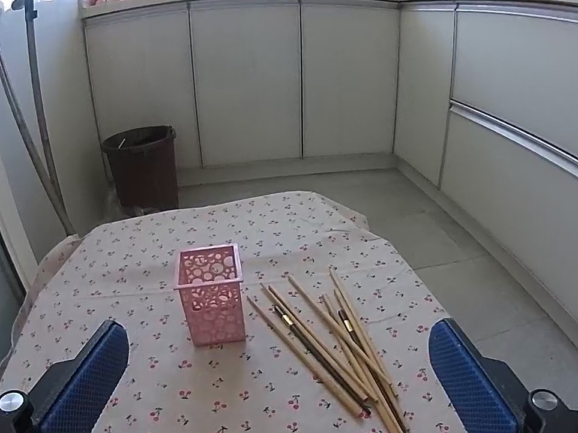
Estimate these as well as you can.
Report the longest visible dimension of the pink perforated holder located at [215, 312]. 12.1 centimeters
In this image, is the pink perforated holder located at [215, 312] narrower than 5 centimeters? no
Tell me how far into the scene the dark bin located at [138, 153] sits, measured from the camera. 108.8 centimeters
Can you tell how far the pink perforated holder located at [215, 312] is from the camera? 42.1 centimeters
